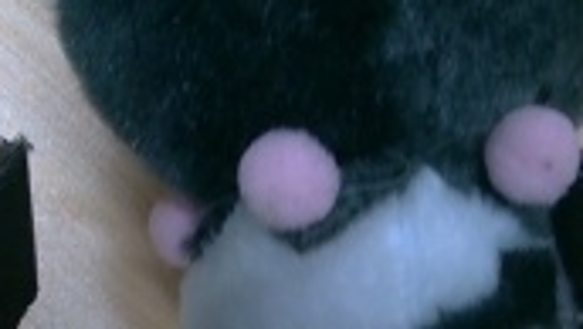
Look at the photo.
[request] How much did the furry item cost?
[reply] Can't tell from the photo.
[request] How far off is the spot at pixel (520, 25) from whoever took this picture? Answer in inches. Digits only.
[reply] 2.6
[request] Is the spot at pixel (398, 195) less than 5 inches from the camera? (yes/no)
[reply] Yes
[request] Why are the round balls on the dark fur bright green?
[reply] They aren't green; the round balls are pink.
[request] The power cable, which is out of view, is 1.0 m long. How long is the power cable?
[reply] The power cable is 1.0 m long.
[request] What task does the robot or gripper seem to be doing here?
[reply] It seems to be approaching or handling a fuzzy stuffed item.
